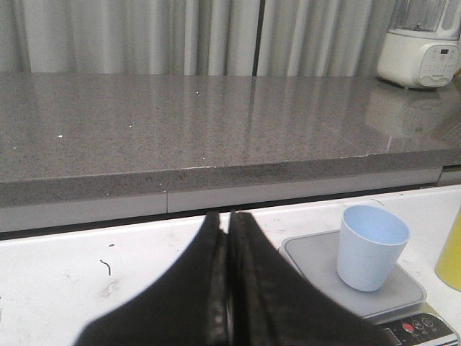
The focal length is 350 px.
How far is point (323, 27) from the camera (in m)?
1.231
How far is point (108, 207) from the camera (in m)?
0.558
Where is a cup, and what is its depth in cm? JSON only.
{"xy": [369, 264], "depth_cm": 40.5}
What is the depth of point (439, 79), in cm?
115.5
